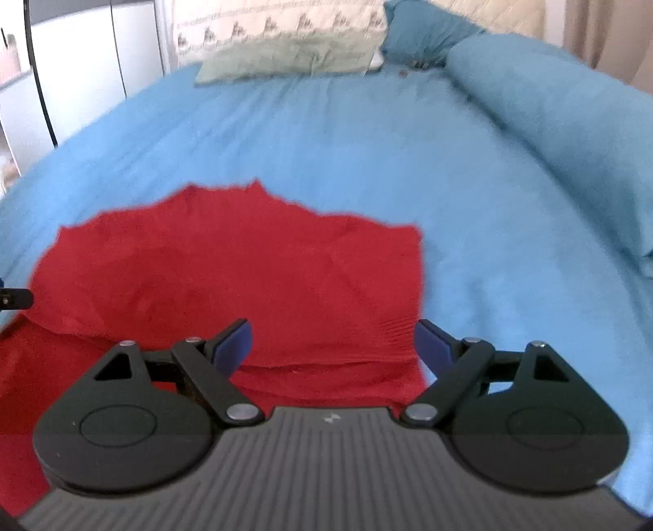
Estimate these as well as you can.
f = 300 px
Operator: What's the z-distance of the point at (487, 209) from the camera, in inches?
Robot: 12 inches
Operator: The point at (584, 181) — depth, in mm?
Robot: 265 millimetres
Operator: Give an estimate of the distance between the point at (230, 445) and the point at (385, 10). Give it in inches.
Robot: 55 inches
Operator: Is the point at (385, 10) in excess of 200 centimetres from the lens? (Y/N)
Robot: N
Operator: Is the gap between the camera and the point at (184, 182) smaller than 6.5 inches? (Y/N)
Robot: N
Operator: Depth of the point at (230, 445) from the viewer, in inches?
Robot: 2 inches
